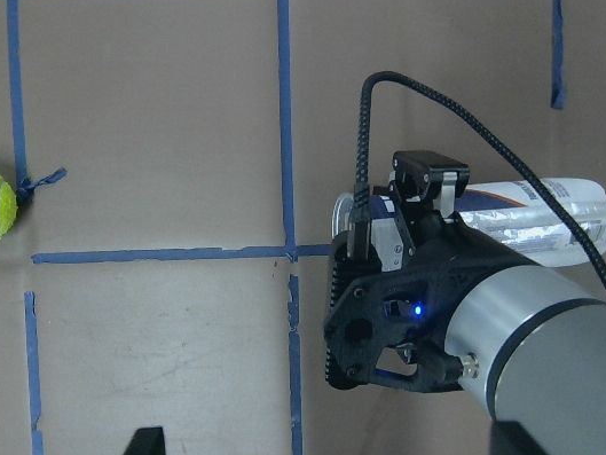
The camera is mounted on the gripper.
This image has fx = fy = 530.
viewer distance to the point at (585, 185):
16 in
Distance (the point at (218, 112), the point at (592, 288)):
15 in
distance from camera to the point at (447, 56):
19 in
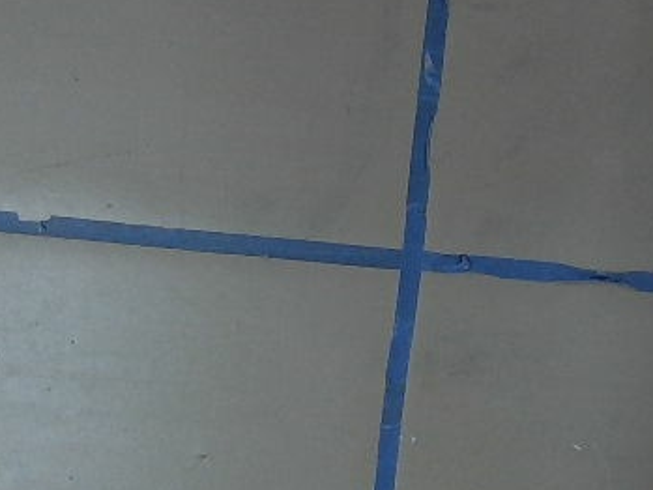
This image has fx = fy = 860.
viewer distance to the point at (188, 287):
17 in
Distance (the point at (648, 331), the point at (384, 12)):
8 in
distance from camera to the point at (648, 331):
17 in
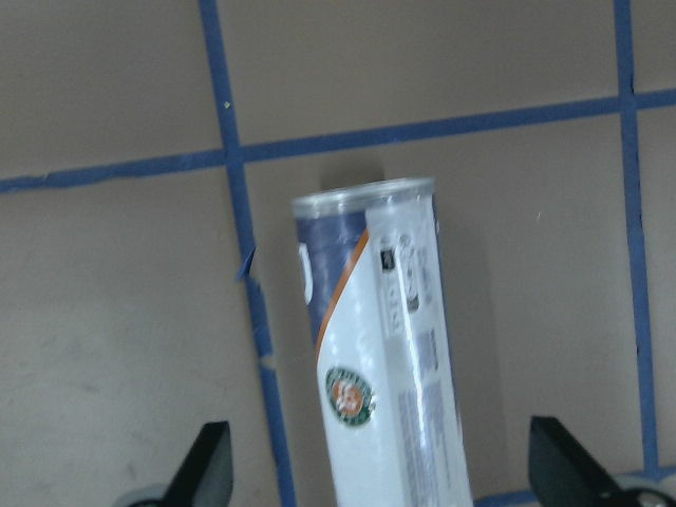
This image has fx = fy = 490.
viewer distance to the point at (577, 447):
5 in
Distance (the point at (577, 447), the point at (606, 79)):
10 in
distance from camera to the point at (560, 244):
12 in
